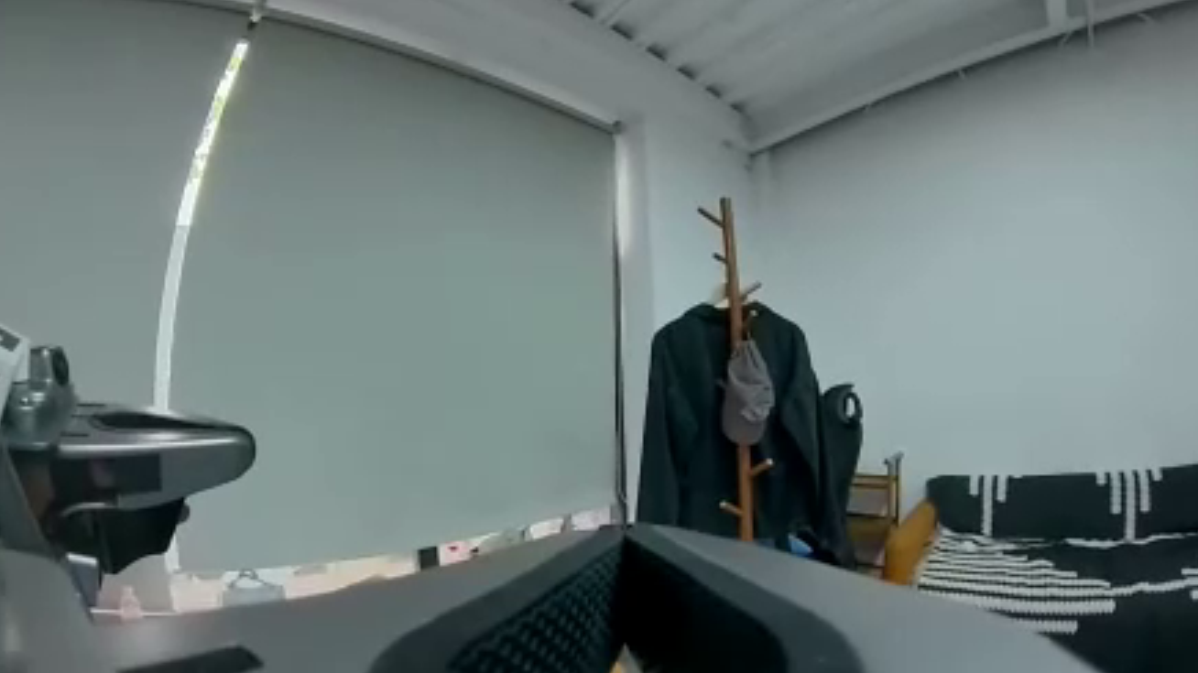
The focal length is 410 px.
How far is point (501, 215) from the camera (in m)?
1.877
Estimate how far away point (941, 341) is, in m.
1.989
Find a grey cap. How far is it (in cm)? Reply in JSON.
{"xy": [748, 388], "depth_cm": 110.3}
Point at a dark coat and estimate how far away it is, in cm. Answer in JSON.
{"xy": [688, 410], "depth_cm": 118.6}
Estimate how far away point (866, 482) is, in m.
2.065
